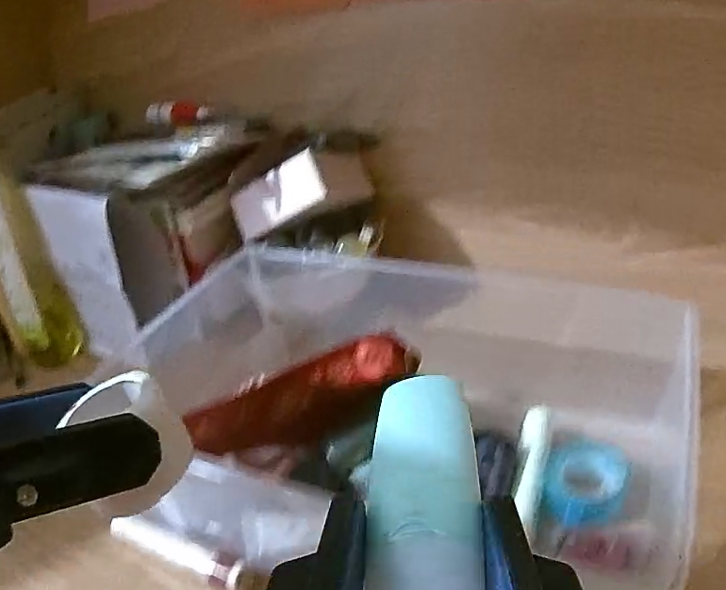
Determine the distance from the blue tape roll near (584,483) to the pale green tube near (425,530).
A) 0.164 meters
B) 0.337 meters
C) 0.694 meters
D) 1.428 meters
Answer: A
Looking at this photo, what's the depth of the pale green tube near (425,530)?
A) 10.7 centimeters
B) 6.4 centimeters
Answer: A
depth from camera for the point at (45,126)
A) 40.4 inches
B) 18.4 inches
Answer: B
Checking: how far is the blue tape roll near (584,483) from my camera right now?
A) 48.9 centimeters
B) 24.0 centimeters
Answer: B
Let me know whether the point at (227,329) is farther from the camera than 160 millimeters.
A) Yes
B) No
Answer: A
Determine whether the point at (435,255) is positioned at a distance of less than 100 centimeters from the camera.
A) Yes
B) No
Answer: A
